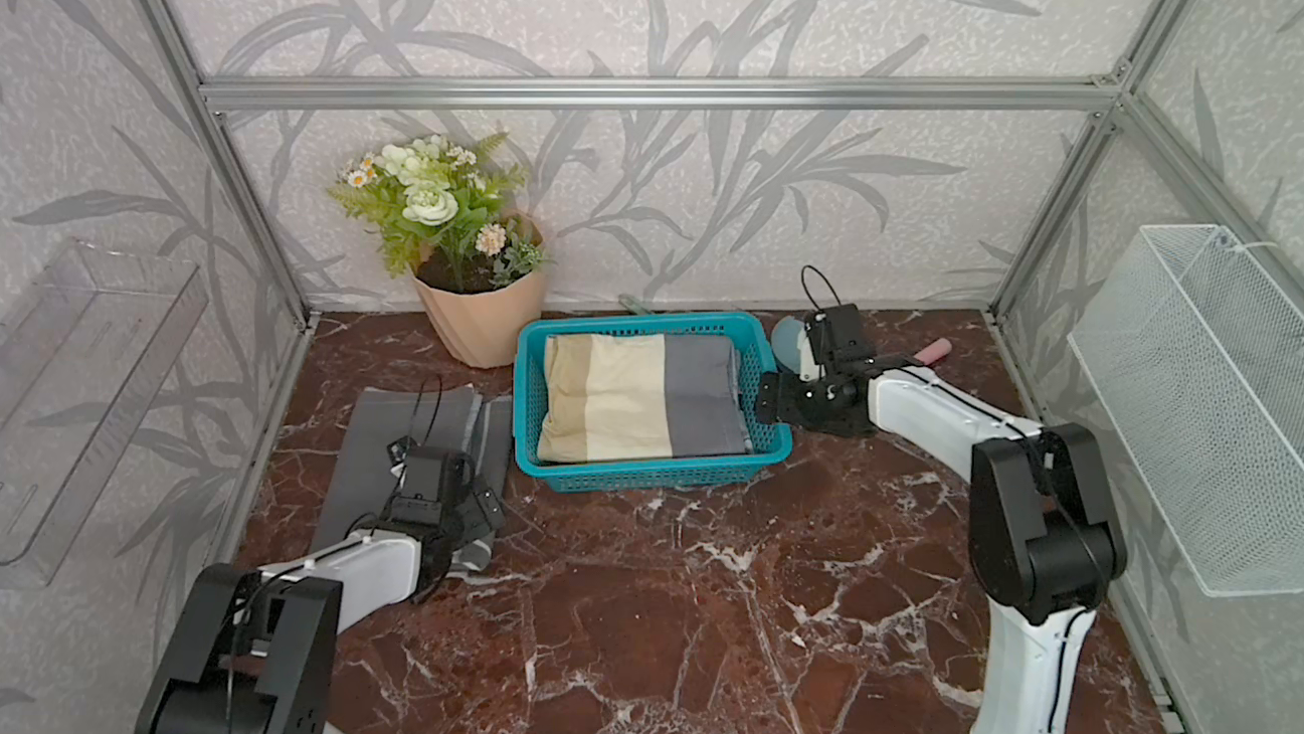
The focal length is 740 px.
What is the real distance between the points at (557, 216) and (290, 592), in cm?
77.0
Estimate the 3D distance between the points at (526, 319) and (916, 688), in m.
0.692
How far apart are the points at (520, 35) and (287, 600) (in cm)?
73.0
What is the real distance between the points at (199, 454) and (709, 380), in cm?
70.5
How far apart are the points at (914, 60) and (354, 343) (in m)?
0.917
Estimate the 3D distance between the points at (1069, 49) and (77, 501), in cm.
120.1
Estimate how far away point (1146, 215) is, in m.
0.957
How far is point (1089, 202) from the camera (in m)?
1.063
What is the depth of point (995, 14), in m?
0.912
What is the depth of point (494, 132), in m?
1.028
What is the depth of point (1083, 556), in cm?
55.1
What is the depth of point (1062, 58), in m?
0.954
